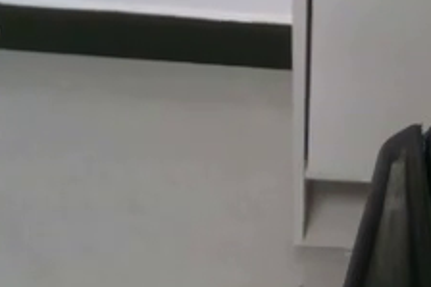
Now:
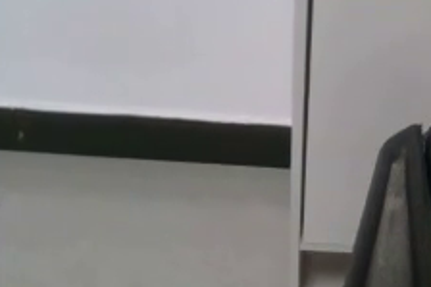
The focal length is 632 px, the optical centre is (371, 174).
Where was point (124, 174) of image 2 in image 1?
[114, 76]
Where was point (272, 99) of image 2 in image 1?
out of view
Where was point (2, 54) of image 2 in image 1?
out of view
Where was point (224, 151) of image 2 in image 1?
[223, 52]
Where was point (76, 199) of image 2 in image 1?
[63, 105]
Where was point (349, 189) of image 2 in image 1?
[360, 118]
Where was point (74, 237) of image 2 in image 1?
[62, 149]
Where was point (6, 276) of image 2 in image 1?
out of view
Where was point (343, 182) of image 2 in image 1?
[353, 109]
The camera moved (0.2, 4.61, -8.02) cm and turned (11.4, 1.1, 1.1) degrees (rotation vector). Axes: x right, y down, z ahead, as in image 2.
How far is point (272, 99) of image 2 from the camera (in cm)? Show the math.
Same point in image 1: out of view, so can't triangulate
Estimated depth ~ 90.7 cm
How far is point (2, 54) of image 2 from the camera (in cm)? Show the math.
Same point in image 1: out of view, so can't triangulate
Estimated depth ~ 84.4 cm
